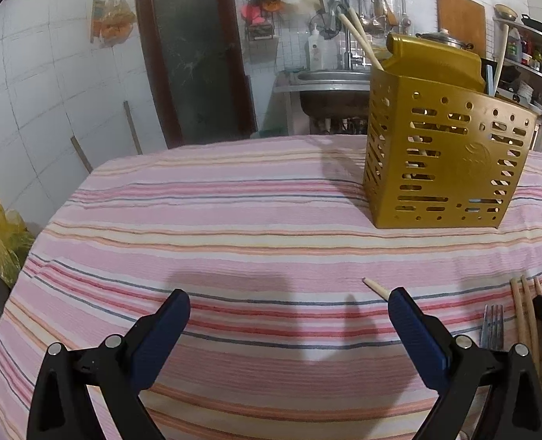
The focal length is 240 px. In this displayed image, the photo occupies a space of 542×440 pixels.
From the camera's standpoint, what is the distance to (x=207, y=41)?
1099 millimetres

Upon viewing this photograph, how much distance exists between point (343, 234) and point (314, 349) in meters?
0.099

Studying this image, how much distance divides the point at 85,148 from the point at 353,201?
1.415 m

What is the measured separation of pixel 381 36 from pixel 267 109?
82.8 cm

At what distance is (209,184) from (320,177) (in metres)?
0.126

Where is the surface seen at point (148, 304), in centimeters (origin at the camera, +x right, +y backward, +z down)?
(-9.4, -16.0, 6.4)

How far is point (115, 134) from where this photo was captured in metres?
1.259

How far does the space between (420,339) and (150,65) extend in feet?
5.652

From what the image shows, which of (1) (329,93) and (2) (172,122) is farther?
(2) (172,122)

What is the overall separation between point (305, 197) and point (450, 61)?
8.17 inches

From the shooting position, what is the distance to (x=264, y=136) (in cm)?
134.4

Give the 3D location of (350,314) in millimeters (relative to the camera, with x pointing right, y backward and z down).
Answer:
(50, -140, 60)

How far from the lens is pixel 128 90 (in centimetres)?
126.1

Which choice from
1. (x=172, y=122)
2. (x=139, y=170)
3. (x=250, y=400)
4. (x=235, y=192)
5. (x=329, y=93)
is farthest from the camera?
(x=172, y=122)

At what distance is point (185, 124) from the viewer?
1.462m

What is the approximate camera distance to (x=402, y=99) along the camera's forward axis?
124mm

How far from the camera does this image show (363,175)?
0.837ft

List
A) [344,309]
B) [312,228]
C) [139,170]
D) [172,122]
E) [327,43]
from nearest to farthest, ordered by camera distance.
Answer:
1. [344,309]
2. [312,228]
3. [139,170]
4. [327,43]
5. [172,122]

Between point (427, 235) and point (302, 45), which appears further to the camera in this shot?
point (302, 45)

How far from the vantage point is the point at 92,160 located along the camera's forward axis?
1.067 m

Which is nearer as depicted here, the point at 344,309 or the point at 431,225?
the point at 344,309

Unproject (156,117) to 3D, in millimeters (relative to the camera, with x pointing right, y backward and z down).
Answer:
(-787, -1414, -690)

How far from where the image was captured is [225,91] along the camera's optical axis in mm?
1310
